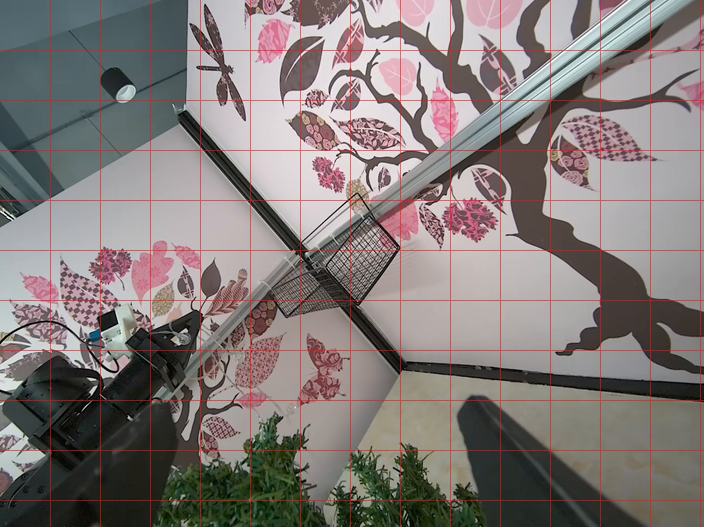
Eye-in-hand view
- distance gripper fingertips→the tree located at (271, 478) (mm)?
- 140 millimeters
